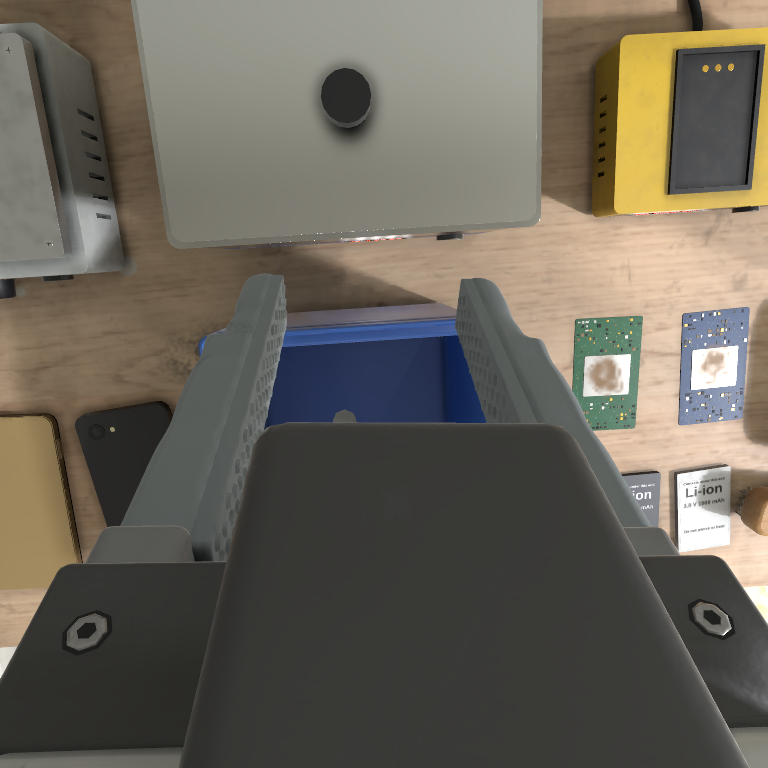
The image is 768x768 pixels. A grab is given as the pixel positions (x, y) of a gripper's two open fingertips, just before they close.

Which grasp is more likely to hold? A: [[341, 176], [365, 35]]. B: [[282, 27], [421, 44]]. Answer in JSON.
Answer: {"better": "A", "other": "misses"}

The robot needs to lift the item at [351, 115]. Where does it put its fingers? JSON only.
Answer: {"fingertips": [[299, 110], [394, 102]]}

